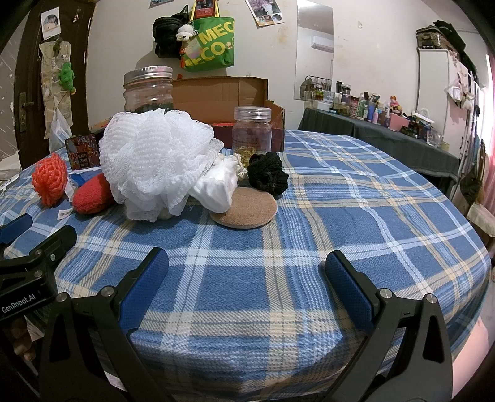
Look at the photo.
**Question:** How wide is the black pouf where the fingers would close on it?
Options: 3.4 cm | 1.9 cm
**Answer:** 3.4 cm

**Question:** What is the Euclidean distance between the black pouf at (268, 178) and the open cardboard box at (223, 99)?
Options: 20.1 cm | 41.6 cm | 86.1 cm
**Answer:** 41.6 cm

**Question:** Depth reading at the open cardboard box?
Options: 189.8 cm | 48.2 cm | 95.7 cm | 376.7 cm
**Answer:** 48.2 cm

